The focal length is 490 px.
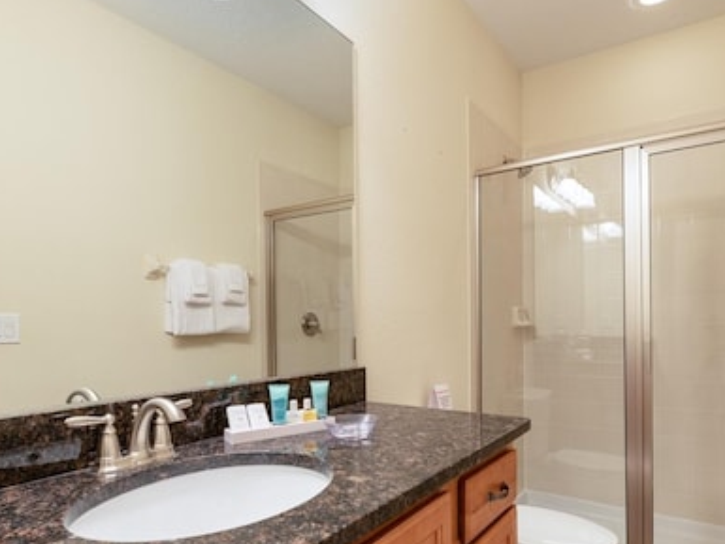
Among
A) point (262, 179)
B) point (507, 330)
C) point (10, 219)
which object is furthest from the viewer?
point (507, 330)

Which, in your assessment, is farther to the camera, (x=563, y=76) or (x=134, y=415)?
(x=563, y=76)

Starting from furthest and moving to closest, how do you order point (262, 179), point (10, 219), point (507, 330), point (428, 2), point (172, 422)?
point (507, 330) > point (428, 2) > point (262, 179) > point (172, 422) > point (10, 219)

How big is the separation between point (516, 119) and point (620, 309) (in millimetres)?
1285

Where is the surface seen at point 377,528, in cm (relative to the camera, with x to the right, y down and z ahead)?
(2, 38, 68)

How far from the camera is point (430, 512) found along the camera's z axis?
32.8 inches

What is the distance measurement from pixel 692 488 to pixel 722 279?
40.6 inches

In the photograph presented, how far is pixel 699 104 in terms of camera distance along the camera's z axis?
2487 mm

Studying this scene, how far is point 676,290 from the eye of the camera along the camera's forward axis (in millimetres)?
2350

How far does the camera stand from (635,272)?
2106 mm

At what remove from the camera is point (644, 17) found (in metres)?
2.48

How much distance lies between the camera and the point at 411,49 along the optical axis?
6.50 feet

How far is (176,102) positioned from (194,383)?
61 centimetres

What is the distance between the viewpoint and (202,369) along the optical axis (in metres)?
1.12

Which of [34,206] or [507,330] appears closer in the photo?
[34,206]

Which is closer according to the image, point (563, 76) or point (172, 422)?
point (172, 422)

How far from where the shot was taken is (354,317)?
1.57 metres

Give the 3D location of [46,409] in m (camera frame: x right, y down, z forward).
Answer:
(-0.54, 0.24, 0.85)

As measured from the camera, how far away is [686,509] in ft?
7.38

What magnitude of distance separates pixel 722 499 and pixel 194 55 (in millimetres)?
2816

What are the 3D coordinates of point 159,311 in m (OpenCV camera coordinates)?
(-0.42, 0.09, 1.04)

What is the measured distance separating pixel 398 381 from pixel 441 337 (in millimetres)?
395

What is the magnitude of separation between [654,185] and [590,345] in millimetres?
797
